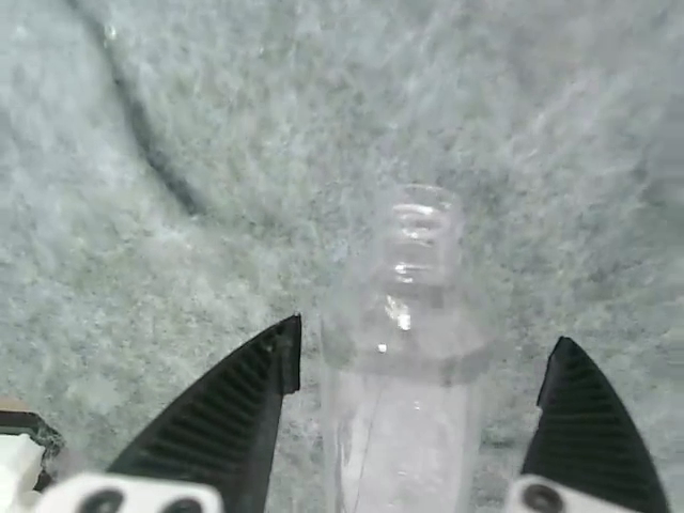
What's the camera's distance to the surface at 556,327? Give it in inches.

Estimated at 5.4 in.

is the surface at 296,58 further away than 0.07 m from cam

yes

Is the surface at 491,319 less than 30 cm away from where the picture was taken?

yes

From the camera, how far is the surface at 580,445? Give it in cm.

Depth: 8.8 cm.

